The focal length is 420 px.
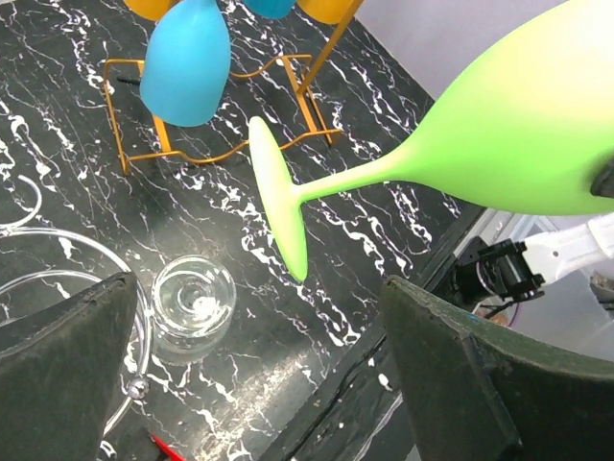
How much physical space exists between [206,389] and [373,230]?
13.95 inches

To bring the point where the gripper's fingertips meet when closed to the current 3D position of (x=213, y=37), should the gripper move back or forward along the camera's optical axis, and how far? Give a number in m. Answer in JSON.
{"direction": "forward", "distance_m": 0.200}

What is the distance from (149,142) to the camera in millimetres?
571

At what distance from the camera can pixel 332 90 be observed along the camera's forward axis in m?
0.76

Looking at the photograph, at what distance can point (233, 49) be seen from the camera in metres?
0.70

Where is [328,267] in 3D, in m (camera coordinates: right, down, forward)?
(0.030, 0.055, 0.621)

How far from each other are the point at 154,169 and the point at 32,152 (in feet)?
0.51

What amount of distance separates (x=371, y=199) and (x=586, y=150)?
565 millimetres

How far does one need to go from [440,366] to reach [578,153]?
0.285ft

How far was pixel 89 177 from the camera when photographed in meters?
0.52

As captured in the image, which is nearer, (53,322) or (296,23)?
(53,322)

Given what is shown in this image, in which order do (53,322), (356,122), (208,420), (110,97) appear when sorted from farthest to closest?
(356,122)
(110,97)
(208,420)
(53,322)

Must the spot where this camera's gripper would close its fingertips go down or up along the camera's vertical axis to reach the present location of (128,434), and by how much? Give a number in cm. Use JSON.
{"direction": "down", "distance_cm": 20.6}

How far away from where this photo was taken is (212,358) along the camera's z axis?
1.648 ft

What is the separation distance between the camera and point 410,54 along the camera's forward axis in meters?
0.85

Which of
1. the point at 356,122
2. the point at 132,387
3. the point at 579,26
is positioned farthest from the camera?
the point at 356,122

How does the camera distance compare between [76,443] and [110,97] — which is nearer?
[76,443]

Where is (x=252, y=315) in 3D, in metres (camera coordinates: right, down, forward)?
(-0.073, 0.113, 0.545)

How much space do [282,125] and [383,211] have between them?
219 mm

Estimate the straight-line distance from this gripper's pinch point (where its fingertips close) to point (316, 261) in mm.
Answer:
469

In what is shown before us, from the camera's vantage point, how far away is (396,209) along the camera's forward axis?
720 mm

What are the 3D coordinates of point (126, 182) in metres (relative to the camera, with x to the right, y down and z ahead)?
(-0.243, -0.064, 0.535)

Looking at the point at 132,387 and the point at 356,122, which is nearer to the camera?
the point at 132,387

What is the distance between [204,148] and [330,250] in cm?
24.2

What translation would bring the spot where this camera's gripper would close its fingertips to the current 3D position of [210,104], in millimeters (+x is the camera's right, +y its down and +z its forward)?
(-75, -141, 244)

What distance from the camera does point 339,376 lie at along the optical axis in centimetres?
56.7

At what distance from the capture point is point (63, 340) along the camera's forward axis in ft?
0.30
